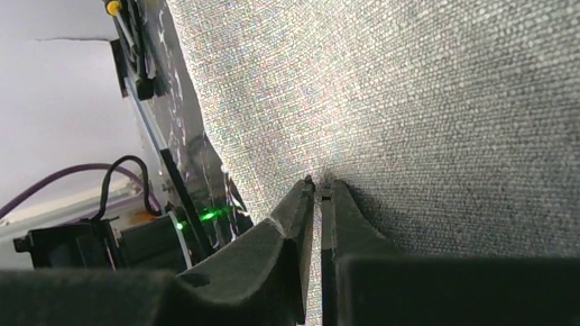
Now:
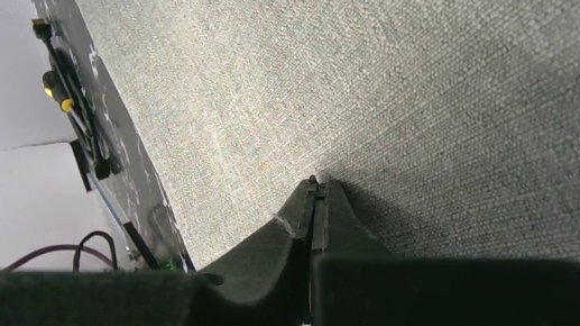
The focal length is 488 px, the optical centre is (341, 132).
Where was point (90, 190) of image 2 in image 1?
[126, 96]
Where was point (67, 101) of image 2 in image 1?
[115, 3]
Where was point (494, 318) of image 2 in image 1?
on the gripper
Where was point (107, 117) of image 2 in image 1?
[161, 37]
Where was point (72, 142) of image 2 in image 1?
[112, 41]
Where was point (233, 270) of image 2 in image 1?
on the gripper
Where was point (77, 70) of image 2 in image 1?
out of view
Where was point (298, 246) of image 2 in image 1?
on the gripper
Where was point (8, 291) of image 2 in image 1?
on the gripper
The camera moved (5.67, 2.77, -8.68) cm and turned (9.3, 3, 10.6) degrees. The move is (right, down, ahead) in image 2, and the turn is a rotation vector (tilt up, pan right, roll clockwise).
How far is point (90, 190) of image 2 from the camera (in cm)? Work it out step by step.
Match in image 1: (126, 96)
Lens distortion: small
Corrected for the turn = (126, 96) rotated by (-9.3, -3, -10.6) degrees = (97, 219)
Parallax in y = 219 − 190 = 29 px
Pixels from centre = 219 − 132 = 87 px
Depth = (focal length × move down − pixels from centre × move ahead) ÷ parallax = (488 × 2.77 − 87 × (-8.68)) ÷ 29 = (1351.76 − (-755.16)) ÷ 29 = 2106.92 ÷ 29 = 72.7 cm
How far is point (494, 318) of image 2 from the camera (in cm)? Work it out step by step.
Match in image 1: it moves with the camera, so can't triangulate
Depth by eye ≈ 3.1 cm
